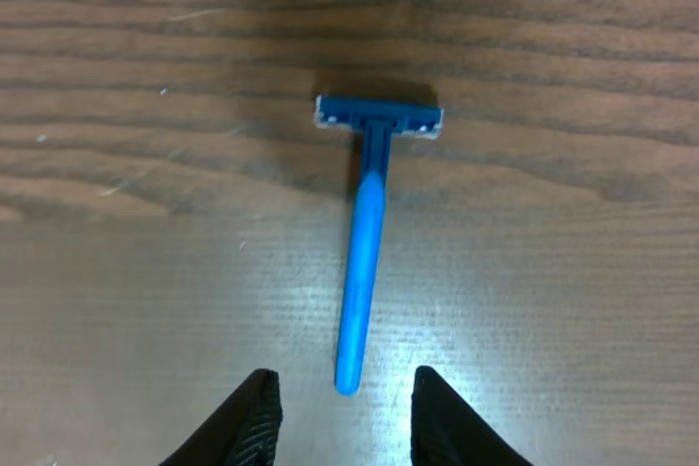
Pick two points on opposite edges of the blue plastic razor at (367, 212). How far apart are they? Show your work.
Real size ≈ 11.1 cm
Edges: (348, 394), (380, 101)
Size in the image = √((380 - 348)² + (394 - 101)²) = 295 px
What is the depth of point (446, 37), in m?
0.14
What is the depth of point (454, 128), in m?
0.15
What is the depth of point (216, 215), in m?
0.16
